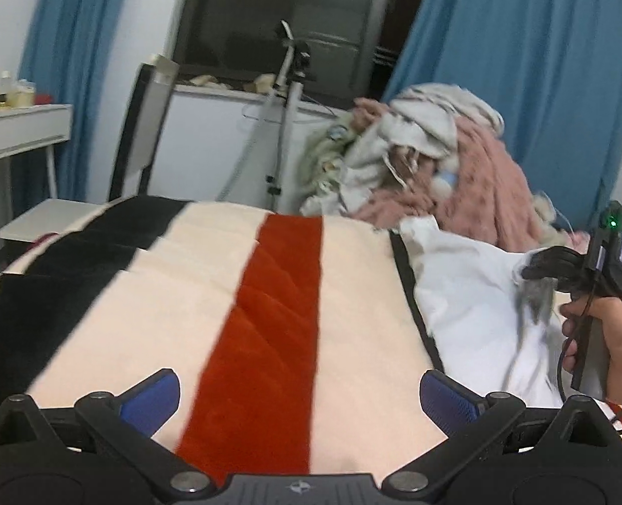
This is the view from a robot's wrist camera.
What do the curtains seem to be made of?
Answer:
Woven fabric.
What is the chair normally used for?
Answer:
It is normally used for sitting on.
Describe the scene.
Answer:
A gripper with blue pads faces a bed with a cream, black and rust-red striped cover, with a heap of pink, white and grey fabrics at the far side. Behind it are a chair, a tripod-like stand, a window and blue curtains. At the right, a hand holds a dark device with a small green light.
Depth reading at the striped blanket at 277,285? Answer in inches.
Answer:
I'd say 16.2 inches.
